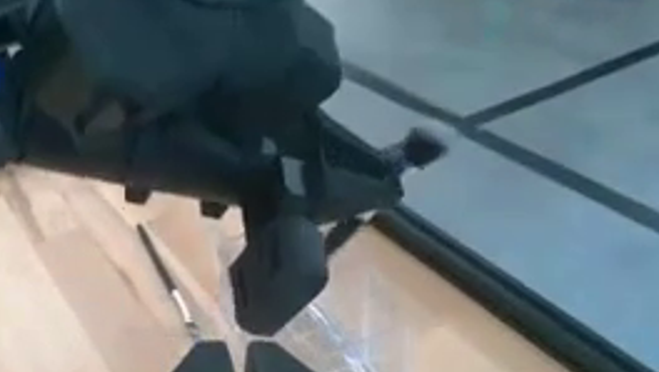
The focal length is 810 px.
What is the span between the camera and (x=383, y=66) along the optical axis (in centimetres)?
292.1

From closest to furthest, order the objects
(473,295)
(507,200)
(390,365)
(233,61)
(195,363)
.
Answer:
(195,363) → (233,61) → (390,365) → (473,295) → (507,200)

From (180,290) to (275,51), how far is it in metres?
0.29

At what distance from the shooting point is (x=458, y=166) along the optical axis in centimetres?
234.8

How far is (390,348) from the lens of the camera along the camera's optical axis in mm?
525

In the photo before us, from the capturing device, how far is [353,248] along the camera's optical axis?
0.62 meters

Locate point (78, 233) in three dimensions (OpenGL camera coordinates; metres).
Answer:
(-0.212, -0.039, -0.654)

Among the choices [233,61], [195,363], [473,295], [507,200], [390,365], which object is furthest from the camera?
[507,200]

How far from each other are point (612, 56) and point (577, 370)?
254.8cm

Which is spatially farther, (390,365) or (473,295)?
(473,295)

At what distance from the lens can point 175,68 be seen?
30.0cm

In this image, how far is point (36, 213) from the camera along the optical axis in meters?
0.68

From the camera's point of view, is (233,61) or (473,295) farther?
(473,295)

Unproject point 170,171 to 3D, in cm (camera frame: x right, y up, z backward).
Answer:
(-7.4, 0.7, -36.5)

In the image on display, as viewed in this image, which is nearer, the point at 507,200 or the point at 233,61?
the point at 233,61

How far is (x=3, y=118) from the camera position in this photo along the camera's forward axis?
34.8 centimetres

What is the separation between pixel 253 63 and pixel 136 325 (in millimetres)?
281

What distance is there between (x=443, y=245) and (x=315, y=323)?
11.7cm

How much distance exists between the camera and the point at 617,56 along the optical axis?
2888mm

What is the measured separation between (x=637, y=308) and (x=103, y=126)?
5.541 feet

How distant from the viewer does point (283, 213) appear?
362mm

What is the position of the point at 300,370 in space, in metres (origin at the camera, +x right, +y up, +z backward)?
(-0.004, -0.022, -0.094)

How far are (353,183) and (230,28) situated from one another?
0.394 ft
